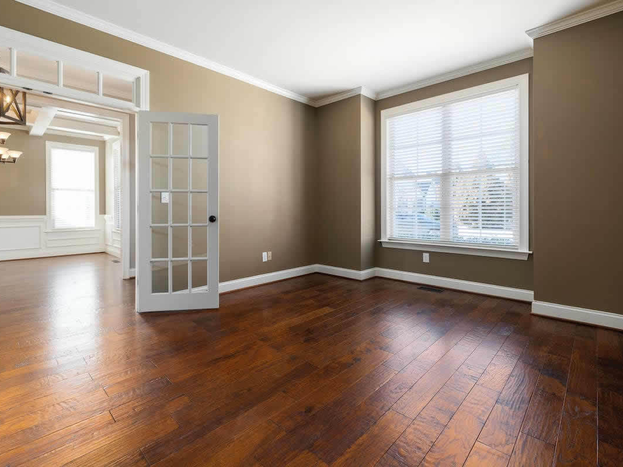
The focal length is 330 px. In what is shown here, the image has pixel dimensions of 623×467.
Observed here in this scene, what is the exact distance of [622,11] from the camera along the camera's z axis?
2.81m

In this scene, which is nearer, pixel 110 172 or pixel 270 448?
pixel 270 448

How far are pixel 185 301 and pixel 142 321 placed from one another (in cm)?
46

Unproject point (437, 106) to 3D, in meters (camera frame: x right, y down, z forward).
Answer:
(1.62, -1.65, 4.32)

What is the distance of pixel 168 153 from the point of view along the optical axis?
11.1 feet

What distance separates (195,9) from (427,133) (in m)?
3.05

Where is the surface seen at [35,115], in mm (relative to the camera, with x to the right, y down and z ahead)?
(-5263, -2246, 6204)

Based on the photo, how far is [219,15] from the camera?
294cm

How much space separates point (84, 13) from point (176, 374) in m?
3.15

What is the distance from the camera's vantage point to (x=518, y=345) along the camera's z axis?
255 cm

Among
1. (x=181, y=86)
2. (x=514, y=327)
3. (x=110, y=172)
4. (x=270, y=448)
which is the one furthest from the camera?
(x=110, y=172)

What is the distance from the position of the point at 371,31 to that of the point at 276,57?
112 cm

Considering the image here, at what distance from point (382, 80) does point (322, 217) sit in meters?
2.13

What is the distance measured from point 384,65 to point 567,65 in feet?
5.88

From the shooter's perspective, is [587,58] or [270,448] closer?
[270,448]

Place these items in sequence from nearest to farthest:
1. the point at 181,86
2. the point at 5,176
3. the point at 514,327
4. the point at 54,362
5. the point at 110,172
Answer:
the point at 54,362, the point at 514,327, the point at 181,86, the point at 5,176, the point at 110,172

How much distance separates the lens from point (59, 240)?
7163mm

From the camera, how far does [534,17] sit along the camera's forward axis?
119 inches

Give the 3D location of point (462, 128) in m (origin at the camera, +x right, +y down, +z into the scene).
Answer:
(1.85, -1.29, 4.11)

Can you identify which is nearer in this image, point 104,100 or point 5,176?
point 104,100

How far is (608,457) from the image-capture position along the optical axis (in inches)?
54.8

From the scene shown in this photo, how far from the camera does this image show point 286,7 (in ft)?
9.34

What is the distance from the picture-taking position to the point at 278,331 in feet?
9.23
